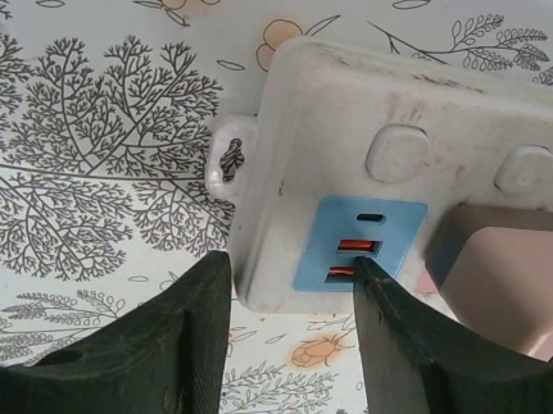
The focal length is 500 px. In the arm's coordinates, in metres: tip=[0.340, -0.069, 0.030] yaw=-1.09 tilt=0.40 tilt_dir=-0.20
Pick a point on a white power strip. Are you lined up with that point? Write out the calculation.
White power strip: at (356, 123)
Going straight down, the gripper lands at: (290, 264)
Error right in the image: about 0.015 m
Error up in the image: about 0.046 m
Image right, in the arm's axes = (cos(yaw), sin(yaw)) = (cos(-1.09), sin(-1.09)) = (0.462, -0.887)
Image up, in the arm's axes = (-sin(yaw), cos(yaw)) = (0.887, 0.462)
Move = error right * image right + error up * image up = 0.015 * (0.462, -0.887) + 0.046 * (0.887, 0.462) = (0.048, 0.008) m
Target = tip + move = (0.340, -0.069) + (0.048, 0.008) = (0.388, -0.061) m
Length of the move = sqrt(0.048^2 + 0.008^2) = 0.049 m
Lined up (within 0.02 m)? 0.049 >= 0.02, so no
